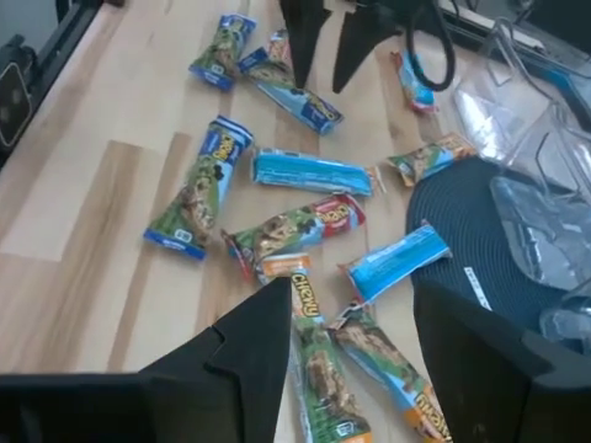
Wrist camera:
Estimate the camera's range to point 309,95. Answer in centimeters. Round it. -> 41 cm
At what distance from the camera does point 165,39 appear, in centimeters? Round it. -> 42 cm
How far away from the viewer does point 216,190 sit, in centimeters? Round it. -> 30 cm
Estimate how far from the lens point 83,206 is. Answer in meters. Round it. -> 0.28 m
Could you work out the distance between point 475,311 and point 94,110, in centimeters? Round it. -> 34 cm
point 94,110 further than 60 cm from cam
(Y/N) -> N
